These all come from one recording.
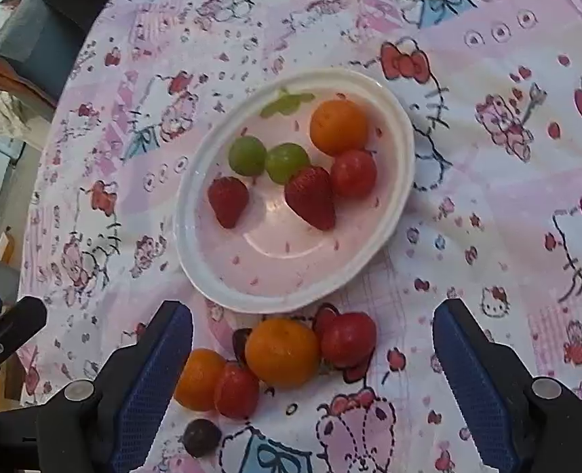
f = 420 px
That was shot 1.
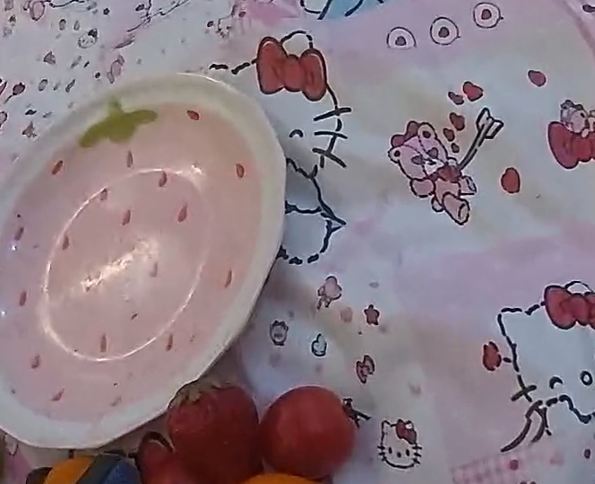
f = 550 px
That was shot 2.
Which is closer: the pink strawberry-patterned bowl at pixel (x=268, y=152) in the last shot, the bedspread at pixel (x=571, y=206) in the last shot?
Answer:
The bedspread is closer to the camera.
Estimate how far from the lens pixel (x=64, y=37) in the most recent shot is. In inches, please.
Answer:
About 15.0 inches.
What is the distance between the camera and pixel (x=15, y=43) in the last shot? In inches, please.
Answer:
About 16.0 inches from the camera.
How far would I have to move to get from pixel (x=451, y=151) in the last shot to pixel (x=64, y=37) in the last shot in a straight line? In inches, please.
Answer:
Around 12.5 inches, point to point.
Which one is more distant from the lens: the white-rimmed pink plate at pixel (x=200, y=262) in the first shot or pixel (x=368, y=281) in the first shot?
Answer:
I'd go with the white-rimmed pink plate at pixel (x=200, y=262) in the first shot.
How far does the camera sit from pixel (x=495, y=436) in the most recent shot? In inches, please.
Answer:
Its depth is about 6.2 inches.
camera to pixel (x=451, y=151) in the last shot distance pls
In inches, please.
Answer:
Roughly 8.8 inches.
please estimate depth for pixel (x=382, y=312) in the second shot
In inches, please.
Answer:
About 7.6 inches from the camera.
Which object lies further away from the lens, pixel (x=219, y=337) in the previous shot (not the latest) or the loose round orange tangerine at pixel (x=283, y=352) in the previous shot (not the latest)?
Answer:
Pixel (x=219, y=337) in the previous shot (not the latest) is further.
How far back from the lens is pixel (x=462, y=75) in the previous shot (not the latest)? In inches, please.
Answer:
Approximately 9.9 inches.
